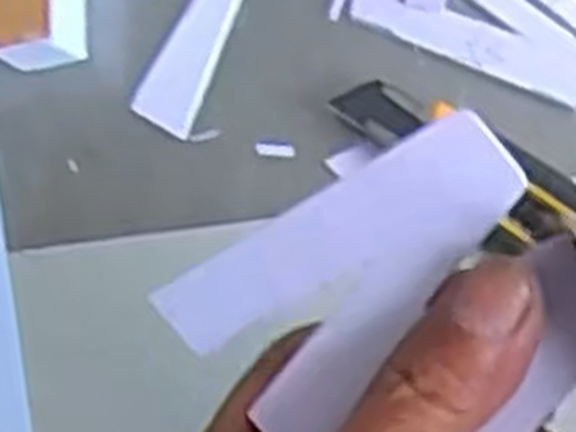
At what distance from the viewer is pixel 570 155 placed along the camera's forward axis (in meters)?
0.443

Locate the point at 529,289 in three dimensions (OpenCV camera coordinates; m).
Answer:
(0.049, 0.015, 0.259)

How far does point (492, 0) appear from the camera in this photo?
1.474 ft

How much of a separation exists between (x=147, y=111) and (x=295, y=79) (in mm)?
54

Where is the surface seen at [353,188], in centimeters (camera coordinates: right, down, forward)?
(1.4, -0.6, 27.7)

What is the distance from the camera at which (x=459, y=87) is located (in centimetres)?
44.9

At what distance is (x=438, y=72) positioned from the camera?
1.478ft

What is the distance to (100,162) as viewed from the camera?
466 mm

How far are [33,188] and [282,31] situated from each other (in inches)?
4.17

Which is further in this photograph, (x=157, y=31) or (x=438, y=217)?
(x=157, y=31)

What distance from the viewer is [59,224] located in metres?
0.467

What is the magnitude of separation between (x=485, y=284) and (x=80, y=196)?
0.774 feet

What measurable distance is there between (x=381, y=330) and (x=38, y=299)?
0.219m

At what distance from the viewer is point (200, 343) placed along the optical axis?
284 millimetres

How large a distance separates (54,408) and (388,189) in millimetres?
229

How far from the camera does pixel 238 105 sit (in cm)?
46.2

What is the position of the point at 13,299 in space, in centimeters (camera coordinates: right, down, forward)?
(-9.9, 3.0, 46.4)

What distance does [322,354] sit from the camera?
279 mm

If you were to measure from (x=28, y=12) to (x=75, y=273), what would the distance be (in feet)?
0.311

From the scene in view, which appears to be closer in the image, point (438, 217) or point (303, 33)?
point (438, 217)
